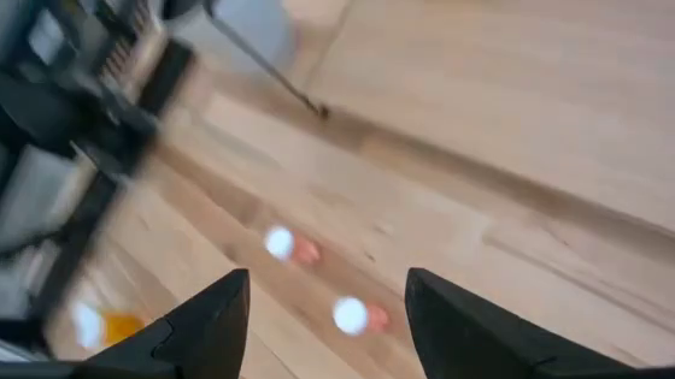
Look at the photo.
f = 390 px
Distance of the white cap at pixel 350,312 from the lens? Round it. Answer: approx. 30 cm
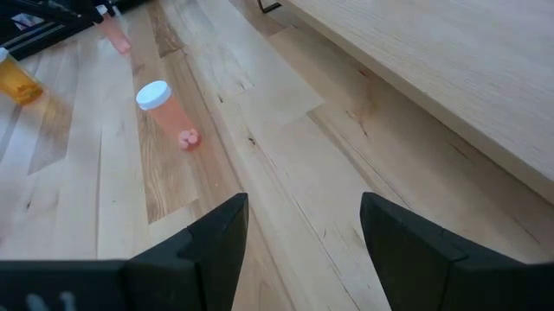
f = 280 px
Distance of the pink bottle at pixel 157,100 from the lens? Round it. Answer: approx. 22 cm
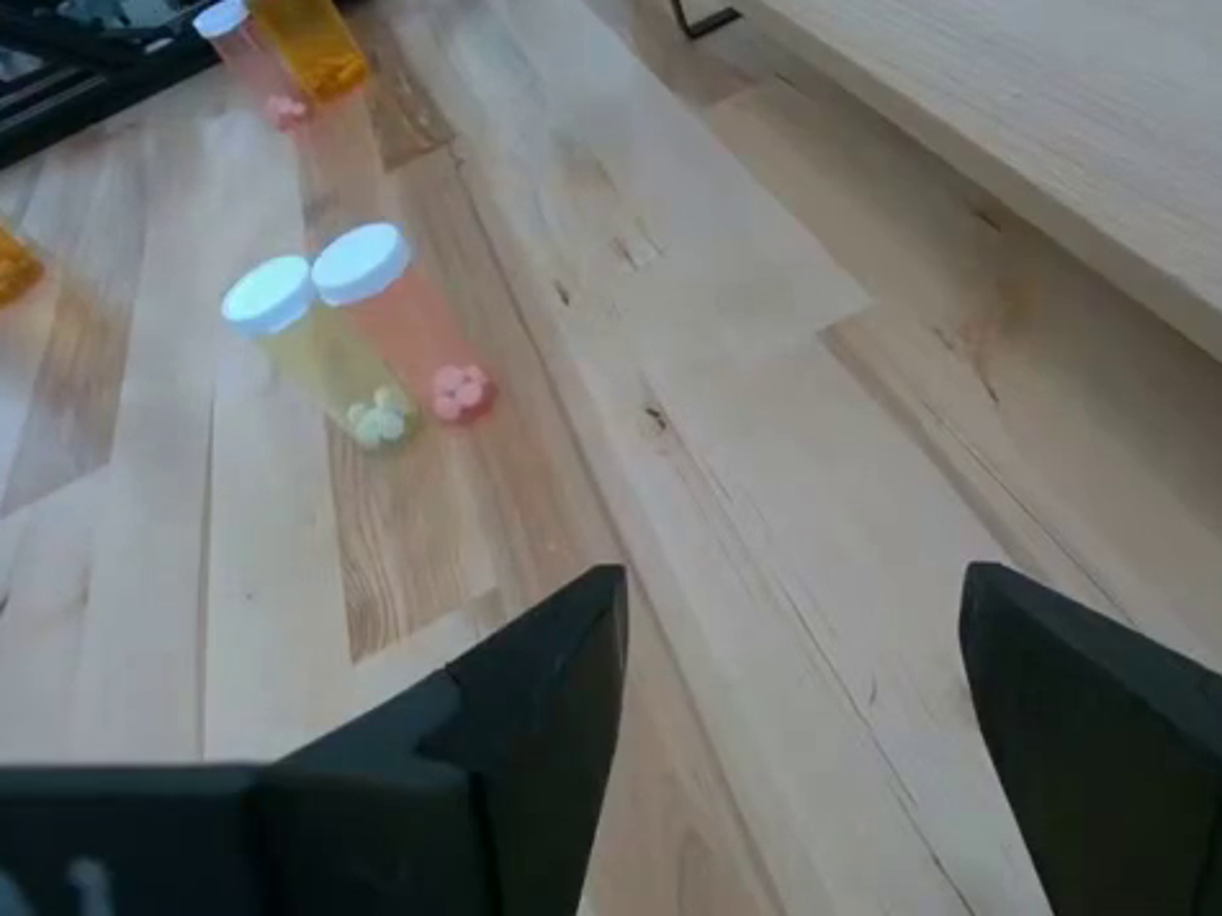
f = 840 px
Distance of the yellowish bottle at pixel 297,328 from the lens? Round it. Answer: approx. 23 cm
